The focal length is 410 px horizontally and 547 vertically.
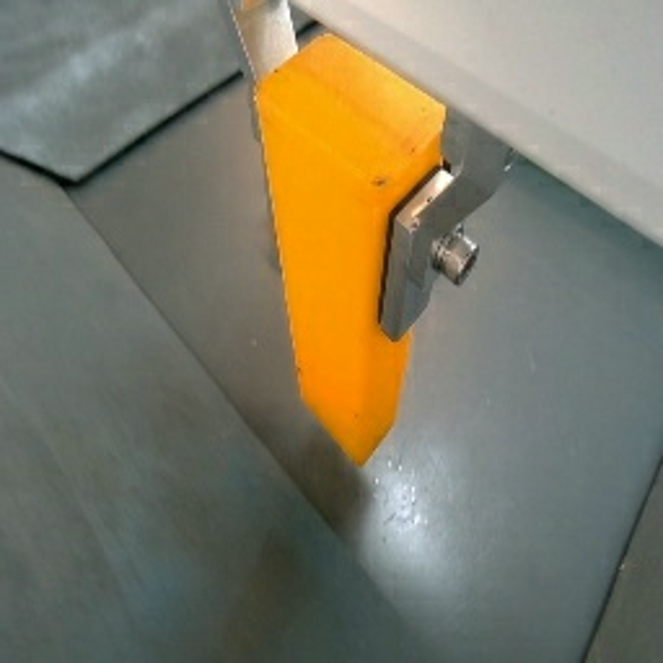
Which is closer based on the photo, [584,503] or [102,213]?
[584,503]

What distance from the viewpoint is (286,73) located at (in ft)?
0.388

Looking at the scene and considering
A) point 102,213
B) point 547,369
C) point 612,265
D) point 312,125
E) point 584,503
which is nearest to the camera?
point 312,125

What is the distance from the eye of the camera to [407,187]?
10.8cm

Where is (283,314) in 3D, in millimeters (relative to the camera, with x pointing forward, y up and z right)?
(332, 10, -33)

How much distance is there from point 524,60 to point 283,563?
0.644ft

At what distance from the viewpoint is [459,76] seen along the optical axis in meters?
0.074

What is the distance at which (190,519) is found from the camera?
0.198 metres

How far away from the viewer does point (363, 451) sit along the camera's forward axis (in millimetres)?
217

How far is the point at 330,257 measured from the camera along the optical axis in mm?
132

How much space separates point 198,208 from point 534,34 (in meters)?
0.365

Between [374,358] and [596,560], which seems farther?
[596,560]

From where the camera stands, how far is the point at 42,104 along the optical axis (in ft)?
1.293

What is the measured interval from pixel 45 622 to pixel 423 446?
21.6cm

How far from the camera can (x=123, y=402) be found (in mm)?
230

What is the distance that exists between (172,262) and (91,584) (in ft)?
0.794

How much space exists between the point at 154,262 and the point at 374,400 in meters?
0.257

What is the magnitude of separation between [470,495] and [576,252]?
0.664 feet

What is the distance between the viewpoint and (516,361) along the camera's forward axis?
1.001 ft

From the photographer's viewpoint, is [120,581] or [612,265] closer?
[120,581]

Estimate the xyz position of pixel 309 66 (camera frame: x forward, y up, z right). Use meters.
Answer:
(0.119, 0.059, -0.004)

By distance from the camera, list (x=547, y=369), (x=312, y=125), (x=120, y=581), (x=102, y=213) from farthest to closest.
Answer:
(x=102, y=213) → (x=547, y=369) → (x=120, y=581) → (x=312, y=125)

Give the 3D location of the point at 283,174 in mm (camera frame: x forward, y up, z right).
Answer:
(126, 37, -13)
